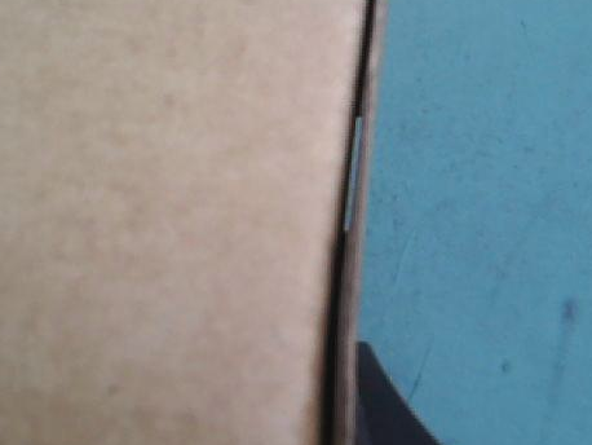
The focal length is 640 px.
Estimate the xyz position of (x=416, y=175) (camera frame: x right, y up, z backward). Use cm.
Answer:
(5.6, 2.2, -29.2)

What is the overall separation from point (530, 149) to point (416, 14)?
89 mm

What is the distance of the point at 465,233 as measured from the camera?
28.3cm

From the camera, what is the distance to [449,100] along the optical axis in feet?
1.00

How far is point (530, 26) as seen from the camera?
1.049 feet

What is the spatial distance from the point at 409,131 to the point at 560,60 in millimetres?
86

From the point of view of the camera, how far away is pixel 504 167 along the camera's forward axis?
293mm

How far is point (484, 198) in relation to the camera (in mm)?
288

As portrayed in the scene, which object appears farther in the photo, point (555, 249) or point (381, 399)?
point (555, 249)

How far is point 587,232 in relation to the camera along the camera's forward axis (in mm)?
283

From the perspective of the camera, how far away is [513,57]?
313 mm

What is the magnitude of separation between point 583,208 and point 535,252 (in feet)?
0.10

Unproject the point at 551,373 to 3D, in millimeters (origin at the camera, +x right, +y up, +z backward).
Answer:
(105, -62, -262)

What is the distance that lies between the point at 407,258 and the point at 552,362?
7.3 cm

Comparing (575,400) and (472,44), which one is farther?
(472,44)

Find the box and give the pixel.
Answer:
[116, 241]

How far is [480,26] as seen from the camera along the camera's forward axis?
32.0 cm
